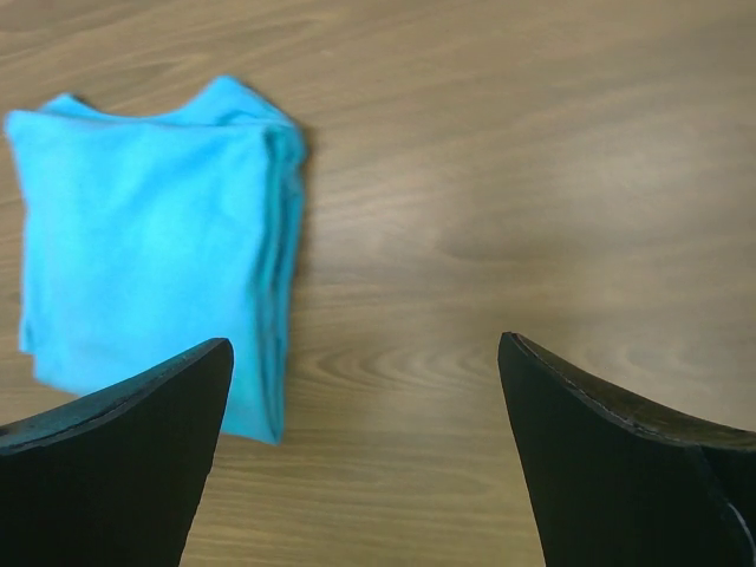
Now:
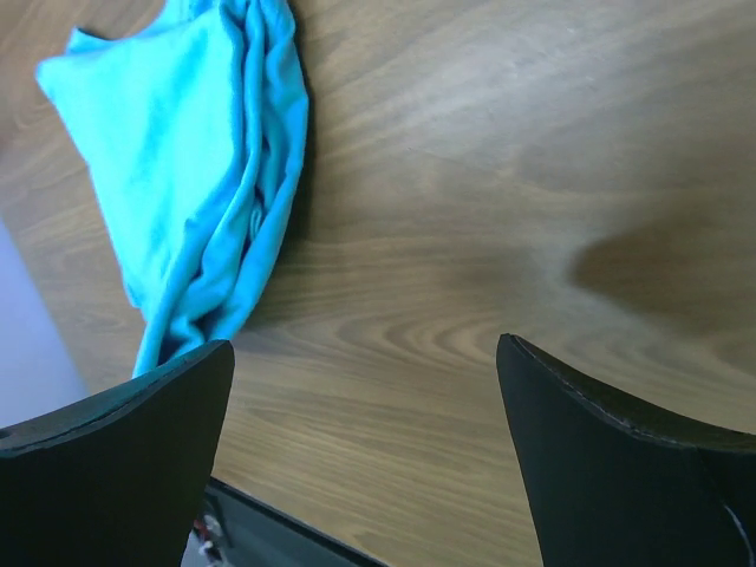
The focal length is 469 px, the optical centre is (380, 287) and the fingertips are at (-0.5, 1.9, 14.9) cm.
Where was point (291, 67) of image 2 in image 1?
[300, 175]
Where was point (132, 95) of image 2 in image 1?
[126, 166]
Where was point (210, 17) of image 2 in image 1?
[239, 130]
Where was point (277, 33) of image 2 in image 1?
[295, 152]
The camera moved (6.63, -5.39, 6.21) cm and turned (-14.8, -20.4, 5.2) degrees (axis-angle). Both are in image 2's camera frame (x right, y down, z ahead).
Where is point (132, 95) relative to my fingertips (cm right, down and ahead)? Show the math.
Same point in image 1: (126, 166)
Lens distortion: small
Without the rotation = (126, 166) rotated by (14.8, 20.4, -5.2) degrees = (286, 65)
Shift in x = 286 - 132 = 154 px
Pixels from centre = 286 - 380 = -94 px
Depth = (focal length × move right - pixels from centre × move ahead) / shift = (469 × 6.63 - (-94) × 6.21) / 154 = (3109.47 - (-583.74)) / 154 = 3693.21 / 154 = 24.0 cm
Right of the camera ≈ -12.9 cm
Down from the camera ≈ -10.0 cm
Offset = (right, down, depth) - fingertips = (-12.9, -10.0, 24.0) - (-0.5, 1.9, 14.9) = (-12.4, -11.9, 9.1) cm
Is that point where the fingertips would close? no
